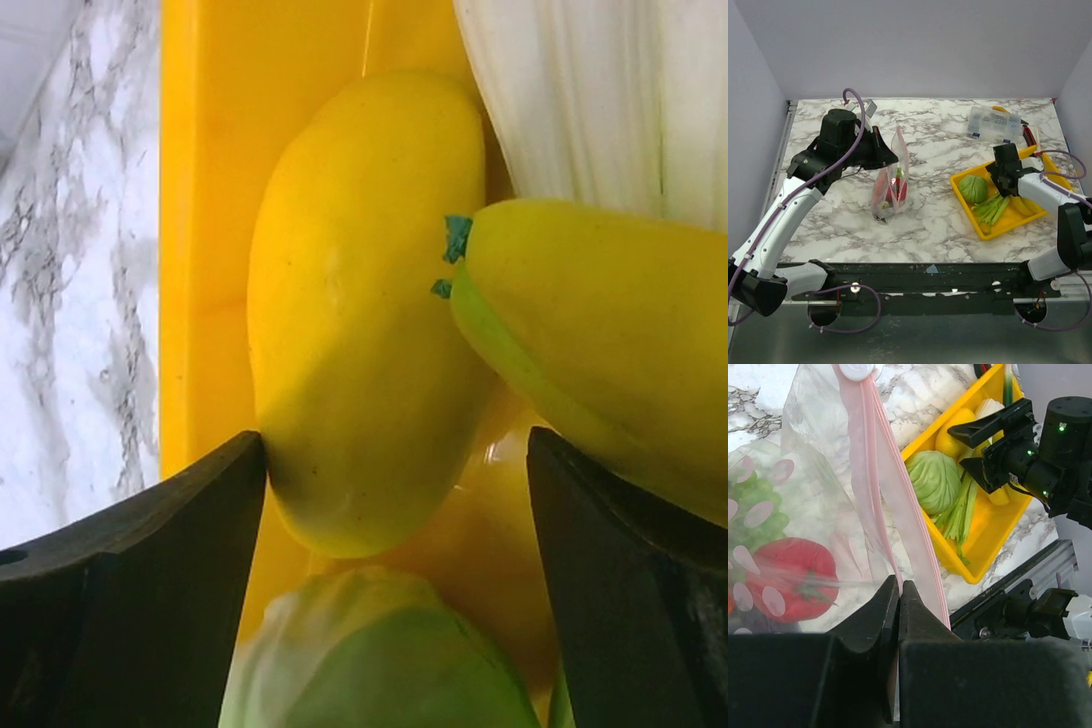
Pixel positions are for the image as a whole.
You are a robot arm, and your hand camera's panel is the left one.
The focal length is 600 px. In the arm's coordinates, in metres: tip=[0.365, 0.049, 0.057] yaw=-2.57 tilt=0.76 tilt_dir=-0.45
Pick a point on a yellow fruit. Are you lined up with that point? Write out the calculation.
Yellow fruit: pixel (363, 334)
Spot straight below the gripper: (394, 446)
Offset right in the image ≈ 0.003 m
Offset up in the image ≈ 0.033 m
Image right, in the arm's axes = (cos(yaw), sin(yaw)) = (cos(-2.57), sin(-2.57)) = (-0.841, -0.541)
Image up, in the arm's axes = (-sin(yaw), cos(yaw)) = (0.541, -0.841)
Move = offset right × image right + offset up × image up = 0.003 × (-0.841, -0.541) + 0.033 × (0.541, -0.841) = (0.015, -0.029) m
Goal = tip + move = (0.365, 0.049) + (0.015, -0.029) = (0.380, 0.020) m
Length of the move = √(0.015² + (-0.029)²) = 0.033 m
Lined up (within 0.02 m)? 0.033 ≥ 0.02, so no
